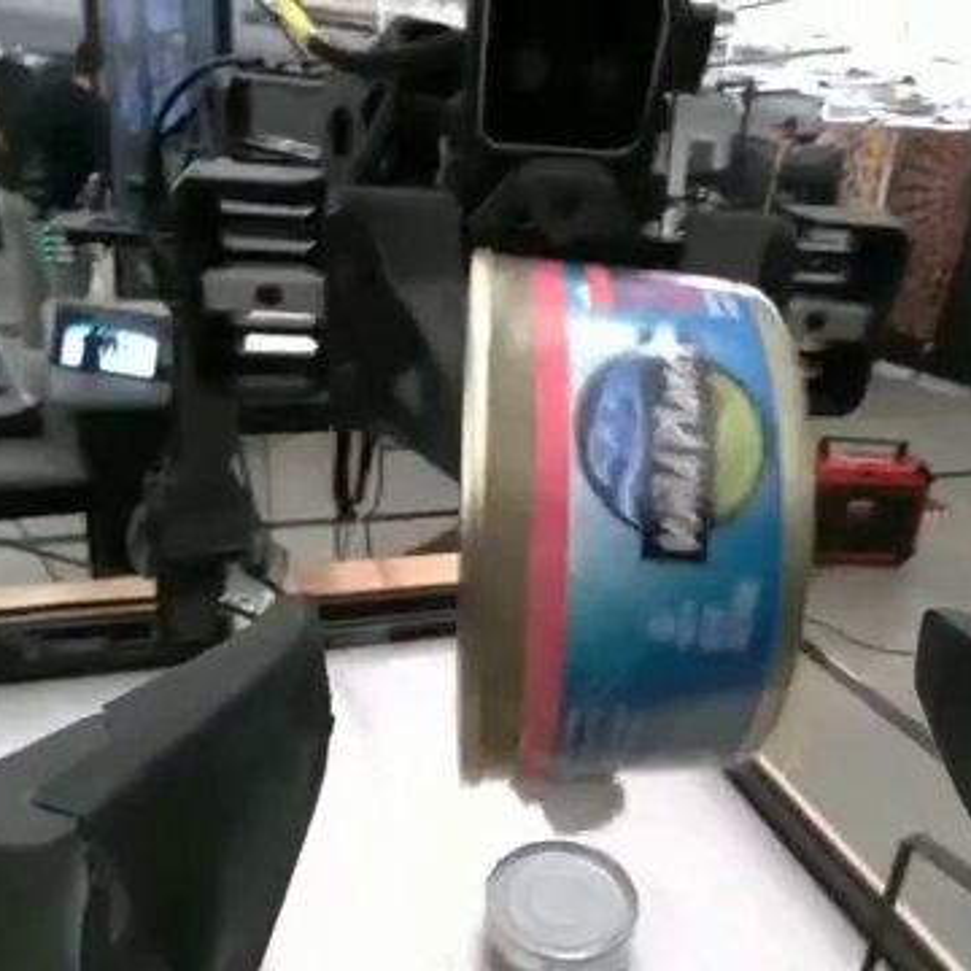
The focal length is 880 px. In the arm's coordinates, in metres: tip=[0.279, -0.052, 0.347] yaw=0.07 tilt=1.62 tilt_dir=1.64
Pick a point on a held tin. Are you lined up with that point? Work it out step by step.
Held tin: pixel (627, 513)
Where the gripper would land if it went straight down: below the picture
Error right in the picture ~ -0.002 m
Error up in the picture ~ 0.010 m
Picture right, in the arm's axes = (cos(yaw), sin(yaw)) = (cos(0.07), sin(0.07)) = (0.998, 0.070)
Picture up, in the arm's axes = (-sin(yaw), cos(yaw)) = (-0.070, 0.998)
Move = error right * picture right + error up * picture up = -0.002 * (0.998, 0.070) + 0.010 * (-0.070, 0.998) = (-0.003, 0.010) m
Goal = tip + move = (0.279, -0.052) + (-0.003, 0.010) = (0.276, -0.042) m
Distance to move = sqrt((-0.003)**2 + 0.010**2) = 0.010 m
Lined up (within 0.02 m)? 0.010 < 0.02, so yes
